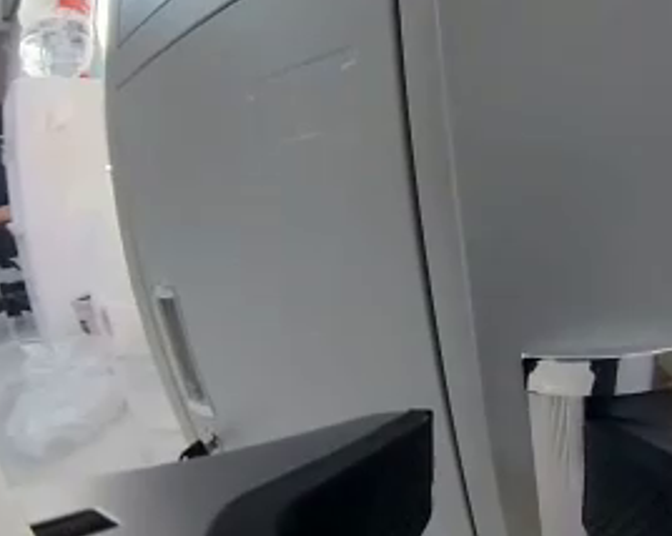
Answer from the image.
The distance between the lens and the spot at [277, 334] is 8.6 in.
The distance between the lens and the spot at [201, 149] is 8.7 in.
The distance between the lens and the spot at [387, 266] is 6.0 in.
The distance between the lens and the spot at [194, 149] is 8.9 in.
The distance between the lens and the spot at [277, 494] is 2.6 in.
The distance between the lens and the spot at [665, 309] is 3.3 in.
